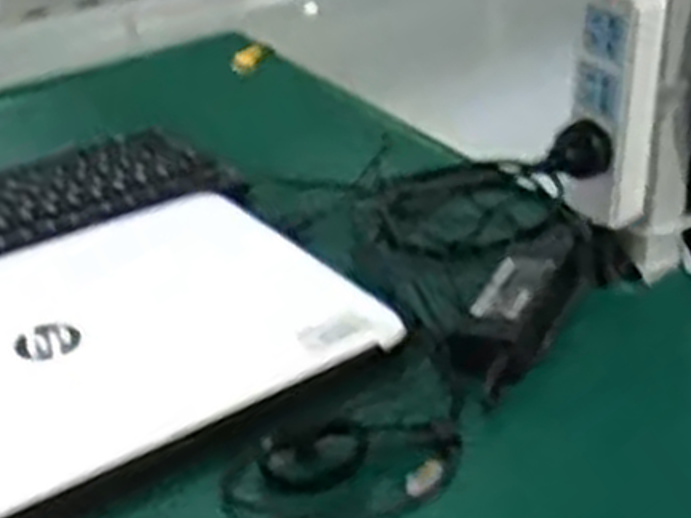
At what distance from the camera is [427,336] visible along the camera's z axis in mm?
841

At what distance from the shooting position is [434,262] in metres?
0.912

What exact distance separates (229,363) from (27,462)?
12.8 cm

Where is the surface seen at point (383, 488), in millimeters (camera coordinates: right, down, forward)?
(22, 129, 733)

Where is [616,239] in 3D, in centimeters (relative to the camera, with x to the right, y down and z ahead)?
(19.3, -1.4, 89.8)

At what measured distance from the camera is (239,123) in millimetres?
1200

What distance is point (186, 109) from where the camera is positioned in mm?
1238

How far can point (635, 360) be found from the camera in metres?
0.793

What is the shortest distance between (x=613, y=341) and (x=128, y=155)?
1.449 ft

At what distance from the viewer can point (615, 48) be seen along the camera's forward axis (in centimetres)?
80.1

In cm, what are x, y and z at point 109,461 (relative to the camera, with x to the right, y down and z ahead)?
(-13.5, 11.7, 77.2)

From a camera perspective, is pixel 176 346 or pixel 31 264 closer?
pixel 176 346

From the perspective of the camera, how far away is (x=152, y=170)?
1.034 m

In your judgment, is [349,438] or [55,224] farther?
[55,224]

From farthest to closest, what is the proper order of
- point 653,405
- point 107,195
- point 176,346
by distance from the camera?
1. point 107,195
2. point 176,346
3. point 653,405

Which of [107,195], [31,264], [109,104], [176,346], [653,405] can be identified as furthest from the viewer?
[109,104]

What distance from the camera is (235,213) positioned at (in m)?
0.938

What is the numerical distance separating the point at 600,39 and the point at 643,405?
237 mm

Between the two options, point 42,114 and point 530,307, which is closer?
point 530,307

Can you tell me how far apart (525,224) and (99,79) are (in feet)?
1.805

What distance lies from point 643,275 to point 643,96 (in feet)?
0.492

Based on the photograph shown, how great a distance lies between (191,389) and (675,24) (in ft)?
1.244

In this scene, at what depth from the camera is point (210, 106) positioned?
1.232 metres
